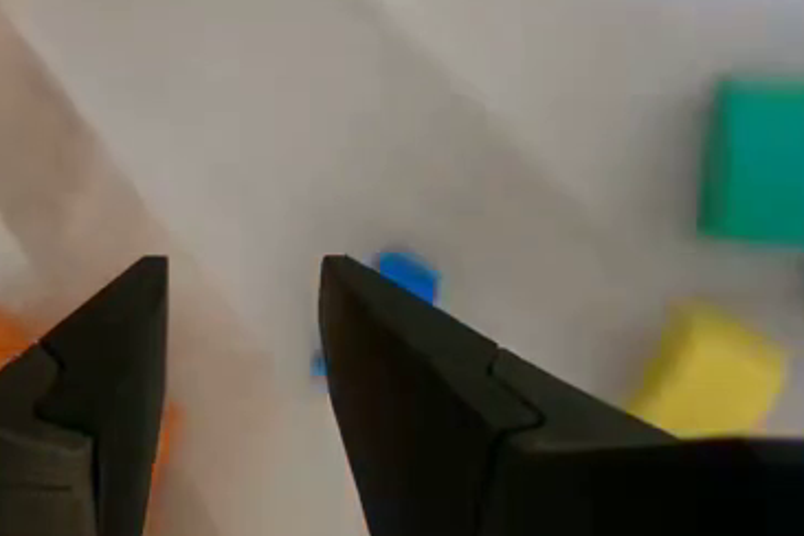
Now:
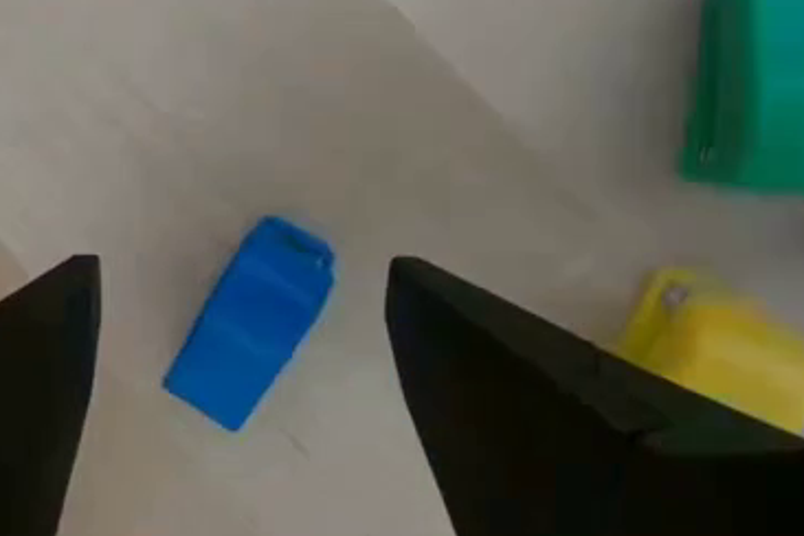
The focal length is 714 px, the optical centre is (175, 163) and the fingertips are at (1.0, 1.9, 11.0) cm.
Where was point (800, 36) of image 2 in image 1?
[764, 139]
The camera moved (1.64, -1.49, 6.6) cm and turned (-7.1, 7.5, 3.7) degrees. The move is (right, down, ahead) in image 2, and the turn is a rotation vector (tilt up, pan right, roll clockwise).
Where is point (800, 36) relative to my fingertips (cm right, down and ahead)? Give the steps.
Match in image 1: (764, 139)
Lens distortion: small
With the camera's turn undone = (764, 139) rotated by (7.1, -7.5, -3.7) degrees = (623, 23)
Disparity in x = 623 - 800 = -177 px
Pixels from centre = 623 - 175 = 448 px
Depth = (focal length × move right - pixels from centre × move ahead) / disparity = (714 × 1.64 - 448 × 6.6) / (-177) = (1170.96 - 2956.8) / (-177) = -1785.84 / (-177) = 10.1 cm
Right of the camera ≈ 9.0 cm
Down from the camera ≈ -1.8 cm
Offset = (right, down, depth) - fingertips = (9.0, -1.8, 10.1) - (1.0, 1.9, 11.0) = (8.0, -3.7, -0.9) cm
Between the fingers? no
